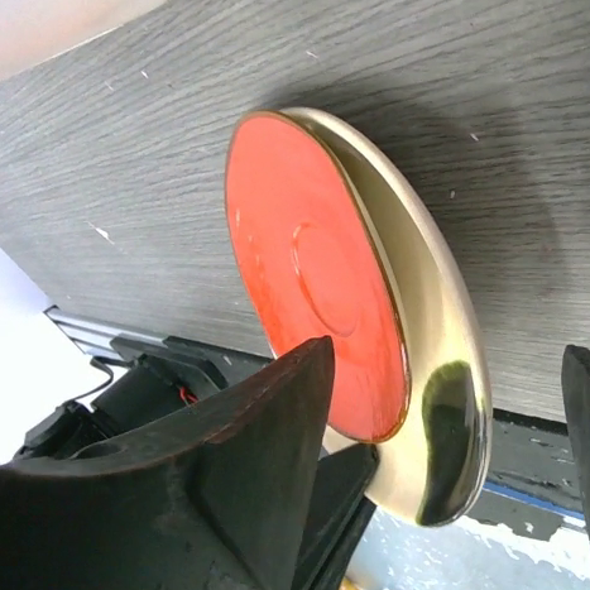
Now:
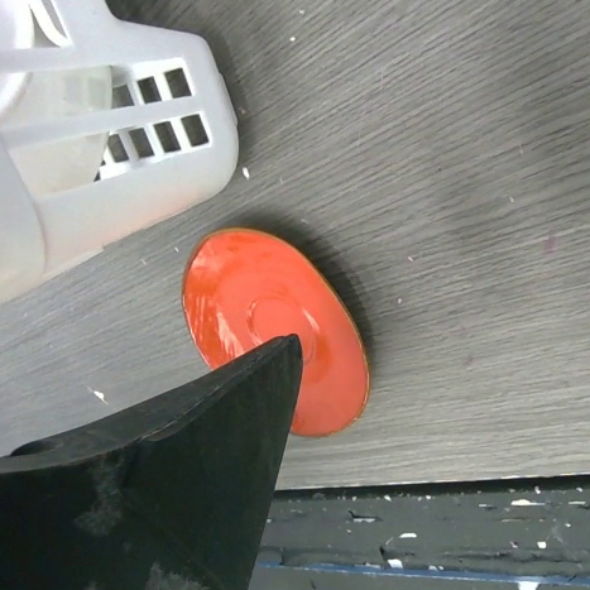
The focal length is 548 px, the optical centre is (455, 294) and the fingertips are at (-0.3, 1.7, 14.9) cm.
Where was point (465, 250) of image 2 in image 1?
[568, 137]
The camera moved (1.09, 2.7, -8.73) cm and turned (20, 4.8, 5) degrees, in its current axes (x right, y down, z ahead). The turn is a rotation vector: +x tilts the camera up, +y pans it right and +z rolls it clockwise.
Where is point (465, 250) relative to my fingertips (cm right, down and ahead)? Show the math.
Match in image 1: (568, 137)
Lens distortion: small
Corrected for the turn = (568, 137) rotated by (-20, -4.8, -5) degrees = (512, 326)
Parallax in y = 326 - 250 = 76 px
Pixels from centre = 326 - 294 = 32 px
Depth = (focal length * move down - pixels from centre * move ahead) / parallax = (548 * 2.7 - 32 * (-8.73)) / 76 = (1479.6 - (-279.36)) / 76 = 1758.96 / 76 = 23.1 cm
Right of the camera = (x - centre x) * depth / focal length = (465 - 455) * 23.1 / 548 = 0.4 cm
Down from the camera = (y - centre y) * depth / focal length = (250 - 294) * 23.1 / 548 = -1.9 cm
From the fingertips = (right, down, depth) - fingertips = (0.4, -1.9, 23.1) - (-0.3, 1.7, 14.9) = (0.7, -3.6, 8.2) cm
Between the fingers? no
